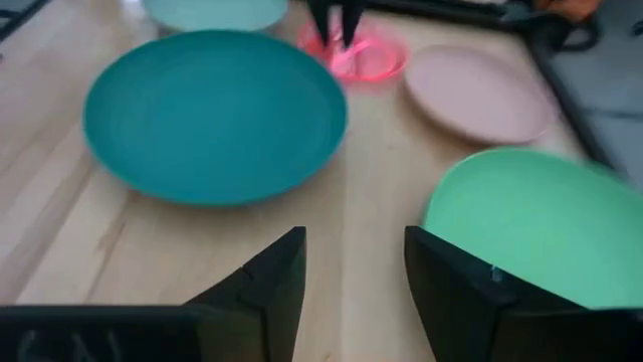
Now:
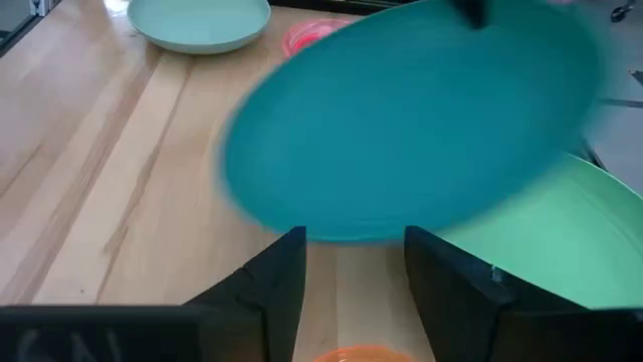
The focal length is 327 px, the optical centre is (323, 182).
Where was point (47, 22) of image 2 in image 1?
[57, 4]
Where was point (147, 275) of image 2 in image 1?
[142, 276]
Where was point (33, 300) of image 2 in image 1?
[18, 298]
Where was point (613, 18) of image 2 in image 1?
[637, 29]
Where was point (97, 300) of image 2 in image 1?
[88, 299]
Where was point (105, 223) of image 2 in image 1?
[102, 218]
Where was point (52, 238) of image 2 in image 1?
[45, 231]
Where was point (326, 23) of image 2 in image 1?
hidden
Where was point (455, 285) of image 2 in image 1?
on the gripper
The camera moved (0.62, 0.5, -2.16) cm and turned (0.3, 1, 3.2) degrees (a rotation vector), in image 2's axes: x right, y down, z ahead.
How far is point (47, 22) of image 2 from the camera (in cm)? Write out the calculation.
In image 1: (57, 4)
Lens distortion: small
Corrected for the turn = (57, 4) rotated by (-0.3, -1, -3.2) degrees = (38, 19)
Parallax in x = 38 - 47 = -9 px, too small to triangulate
Estimated depth: about 46.7 cm
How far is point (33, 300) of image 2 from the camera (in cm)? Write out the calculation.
In image 1: (18, 298)
Lens distortion: small
Corrected for the turn = (18, 298) rotated by (-0.3, -1, -3.2) degrees = (14, 319)
Parallax in x = 14 - 33 = -19 px
Pixels from centre = 14 - 323 = -309 px
Depth = (focal length * move right - pixels from centre * move ahead) / parallax = (327 * 0.62 - (-309) * (-2.16)) / (-19) = (202.74 - 667.44) / (-19) = -464.7 / (-19) = 24.5 cm
